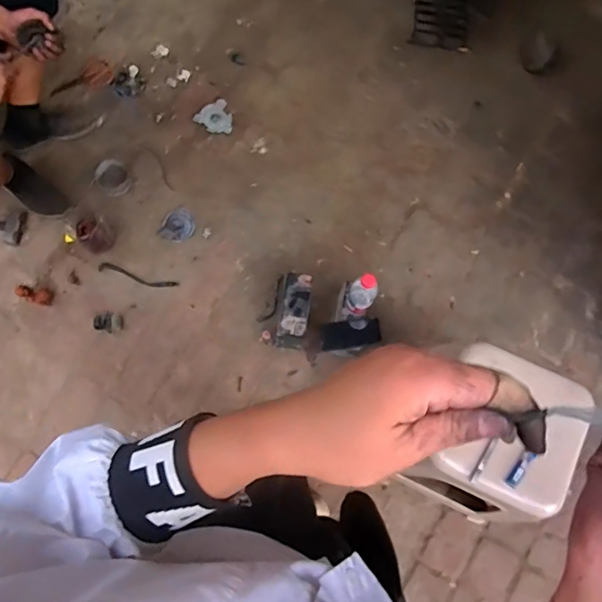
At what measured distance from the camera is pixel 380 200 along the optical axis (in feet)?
5.262

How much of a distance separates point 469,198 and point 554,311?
0.415 metres

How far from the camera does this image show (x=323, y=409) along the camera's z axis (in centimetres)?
26.4

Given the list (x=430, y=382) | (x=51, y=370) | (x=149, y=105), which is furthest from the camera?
(x=149, y=105)

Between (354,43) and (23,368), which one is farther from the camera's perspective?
(354,43)

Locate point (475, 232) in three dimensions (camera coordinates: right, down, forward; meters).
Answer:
(0.519, -0.203, 1.547)

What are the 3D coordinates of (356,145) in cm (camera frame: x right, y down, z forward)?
(17.6, -49.0, 163.5)

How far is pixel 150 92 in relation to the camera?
1.646 meters

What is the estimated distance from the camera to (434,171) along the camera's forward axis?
1621mm

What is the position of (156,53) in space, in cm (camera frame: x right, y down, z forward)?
(-47.0, -80.0, 166.4)

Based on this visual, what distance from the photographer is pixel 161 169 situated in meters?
1.585

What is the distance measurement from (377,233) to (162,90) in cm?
83.0

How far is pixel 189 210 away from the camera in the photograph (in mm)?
1550

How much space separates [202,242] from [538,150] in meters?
1.086

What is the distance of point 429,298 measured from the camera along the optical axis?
1.497m

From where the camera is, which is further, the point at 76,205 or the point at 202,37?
the point at 202,37

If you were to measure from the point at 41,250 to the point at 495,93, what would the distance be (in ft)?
4.864

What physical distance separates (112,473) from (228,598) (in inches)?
3.95

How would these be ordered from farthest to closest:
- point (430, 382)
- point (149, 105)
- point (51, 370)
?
point (149, 105)
point (51, 370)
point (430, 382)

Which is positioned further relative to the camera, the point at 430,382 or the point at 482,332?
the point at 482,332

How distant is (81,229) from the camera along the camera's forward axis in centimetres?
142.5

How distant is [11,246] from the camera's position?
1.504 meters

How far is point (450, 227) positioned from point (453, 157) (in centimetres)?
23.4
